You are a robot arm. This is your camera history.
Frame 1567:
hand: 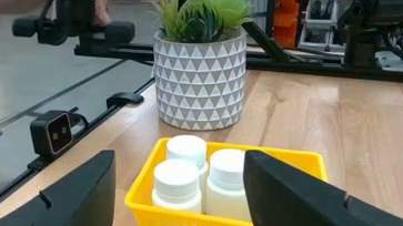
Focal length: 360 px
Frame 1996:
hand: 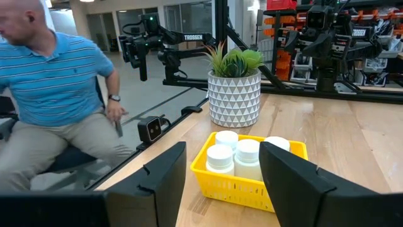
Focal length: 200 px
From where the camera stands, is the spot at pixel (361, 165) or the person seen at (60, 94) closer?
The spot at pixel (361, 165)
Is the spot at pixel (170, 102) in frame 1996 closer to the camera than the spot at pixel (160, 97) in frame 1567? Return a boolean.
False
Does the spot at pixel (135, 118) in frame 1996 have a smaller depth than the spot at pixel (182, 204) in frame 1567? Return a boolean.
False
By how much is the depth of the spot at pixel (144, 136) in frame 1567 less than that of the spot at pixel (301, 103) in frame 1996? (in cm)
13.2cm
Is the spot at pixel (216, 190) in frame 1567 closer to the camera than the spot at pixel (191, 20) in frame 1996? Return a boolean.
True
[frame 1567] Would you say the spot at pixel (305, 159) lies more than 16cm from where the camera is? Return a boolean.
True
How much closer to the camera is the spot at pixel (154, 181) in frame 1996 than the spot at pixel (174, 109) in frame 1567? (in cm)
44.3cm
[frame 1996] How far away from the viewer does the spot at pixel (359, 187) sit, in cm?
About 6.0cm
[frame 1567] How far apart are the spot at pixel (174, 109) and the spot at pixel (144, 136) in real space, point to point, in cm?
About 5.7cm
